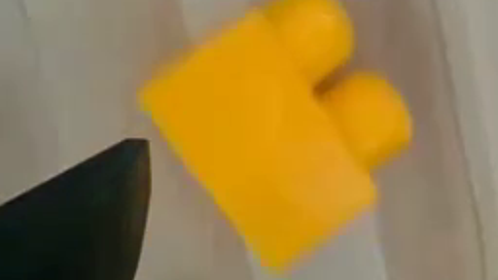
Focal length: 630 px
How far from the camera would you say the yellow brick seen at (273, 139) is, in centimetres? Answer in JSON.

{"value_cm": 16.7}

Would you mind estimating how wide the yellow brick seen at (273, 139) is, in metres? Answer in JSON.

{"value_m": 0.056}

